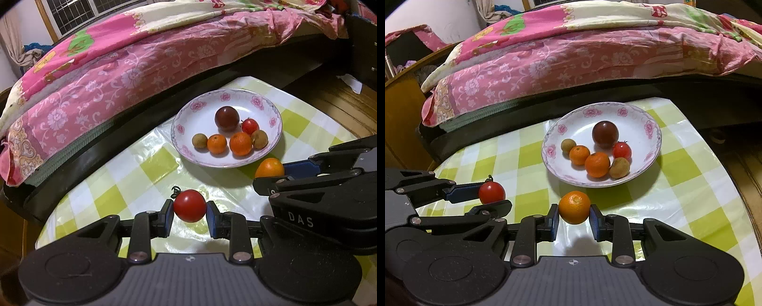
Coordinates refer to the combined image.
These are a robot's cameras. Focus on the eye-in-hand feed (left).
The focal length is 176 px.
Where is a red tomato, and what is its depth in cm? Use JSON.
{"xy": [190, 205], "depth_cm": 14.0}
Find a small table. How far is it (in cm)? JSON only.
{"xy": [155, 162], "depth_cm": 30.3}
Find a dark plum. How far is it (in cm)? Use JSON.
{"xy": [227, 118], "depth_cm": 27.2}
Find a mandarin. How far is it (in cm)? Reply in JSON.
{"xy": [269, 168], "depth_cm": 16.0}
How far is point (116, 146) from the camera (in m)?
0.332
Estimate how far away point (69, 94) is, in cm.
25.1
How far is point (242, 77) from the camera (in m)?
0.378
